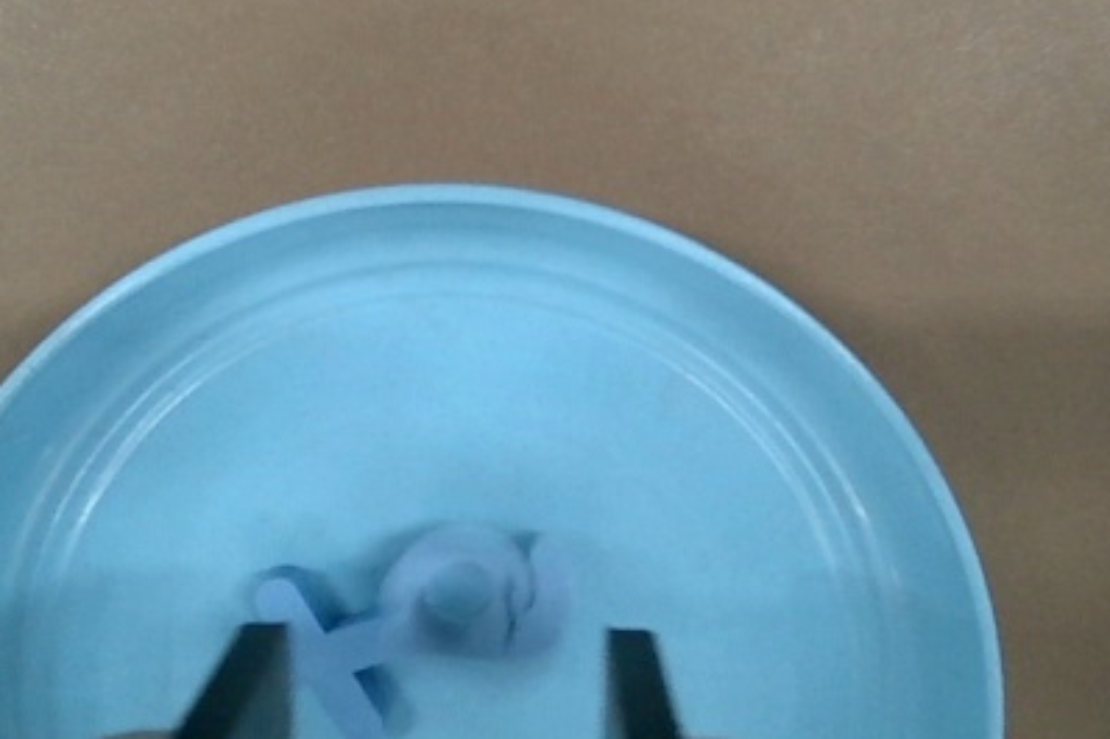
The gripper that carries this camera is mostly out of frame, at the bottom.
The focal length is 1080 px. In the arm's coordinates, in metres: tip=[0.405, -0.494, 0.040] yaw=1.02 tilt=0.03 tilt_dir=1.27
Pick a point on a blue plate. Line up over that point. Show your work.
Blue plate: pixel (352, 372)
Going straight down, the gripper lands at: (452, 625)
Gap right in the image ≈ -0.017 m
Gap up in the image ≈ 0.047 m
Image right, in the arm's axes = (cos(yaw), sin(yaw)) = (cos(1.02), sin(1.02)) = (0.523, 0.852)
Image up, in the arm's axes = (-sin(yaw), cos(yaw)) = (-0.852, 0.523)
Move = gap right * image right + gap up * image up = -0.017 * (0.523, 0.852) + 0.047 * (-0.852, 0.523) = (-0.049, 0.010) m
Target = tip + move = (0.405, -0.494) + (-0.049, 0.010) = (0.356, -0.484) m
Length of the move = sqrt((-0.049)^2 + 0.010^2) = 0.050 m
Lined up already (within 0.02 m)? 0.050 >= 0.02, so no
